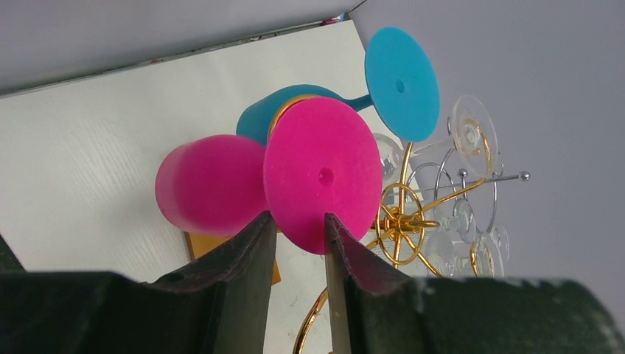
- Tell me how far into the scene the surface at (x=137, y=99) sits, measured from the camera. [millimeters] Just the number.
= 427
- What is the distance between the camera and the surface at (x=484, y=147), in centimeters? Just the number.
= 27.1
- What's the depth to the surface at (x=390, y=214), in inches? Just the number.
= 8.8
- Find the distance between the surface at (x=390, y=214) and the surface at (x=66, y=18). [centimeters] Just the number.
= 34.1
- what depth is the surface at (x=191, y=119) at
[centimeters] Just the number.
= 46.8
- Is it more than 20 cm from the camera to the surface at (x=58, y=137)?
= yes
